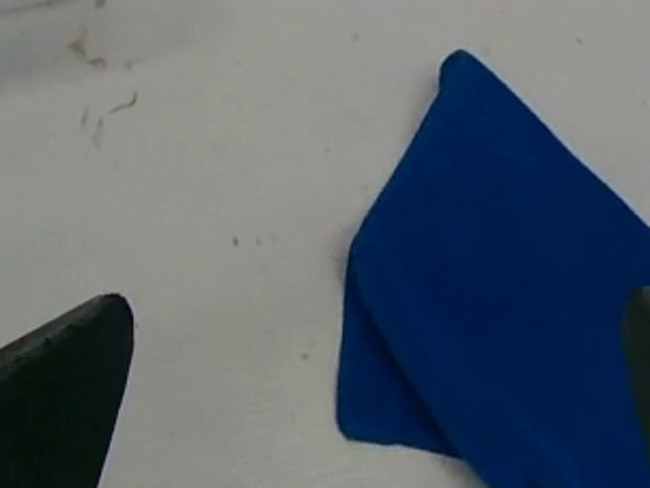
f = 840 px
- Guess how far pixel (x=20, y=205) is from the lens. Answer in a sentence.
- The camera sees pixel (x=20, y=205) at a depth of 0.400 metres.
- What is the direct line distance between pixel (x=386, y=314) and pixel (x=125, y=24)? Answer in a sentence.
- Between pixel (x=386, y=314) and pixel (x=125, y=24), the distance is 0.203 metres.
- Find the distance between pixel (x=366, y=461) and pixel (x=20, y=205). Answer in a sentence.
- The distance separating pixel (x=366, y=461) and pixel (x=20, y=205) is roughly 0.195 metres.
